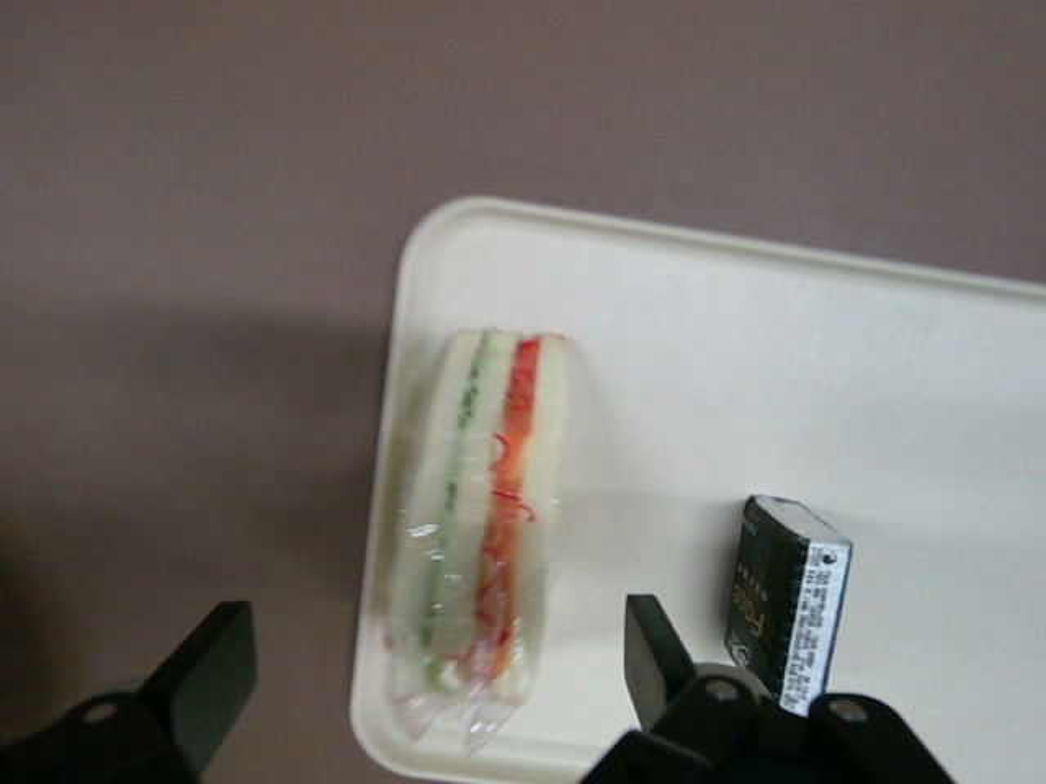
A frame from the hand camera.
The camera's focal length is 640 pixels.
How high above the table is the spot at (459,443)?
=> It's 2.1 inches up.
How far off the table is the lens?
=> The camera is at 11.0 inches.
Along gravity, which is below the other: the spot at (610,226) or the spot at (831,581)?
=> It's the spot at (610,226).
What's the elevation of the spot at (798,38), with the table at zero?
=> Its height is 0.0 inches.
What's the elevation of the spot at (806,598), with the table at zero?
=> It's 2.5 inches up.
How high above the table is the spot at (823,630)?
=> It's 2.5 inches up.
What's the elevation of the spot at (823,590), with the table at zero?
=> It's 2.5 inches up.
